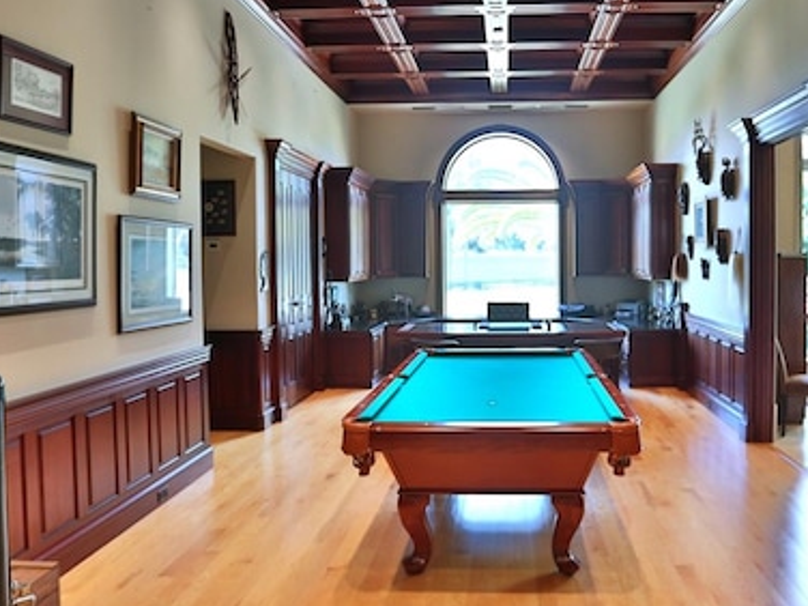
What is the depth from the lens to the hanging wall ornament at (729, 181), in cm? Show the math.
Edges: (729, 158), (729, 200)
Actual size across the view ≈ 36.8 cm
Size in the image = 200 - 158 = 42 px
Focal length ≈ 680 px
Distance = focal length · actual size / size in the image = 680 · 36.8 / 42 = 595.8 cm
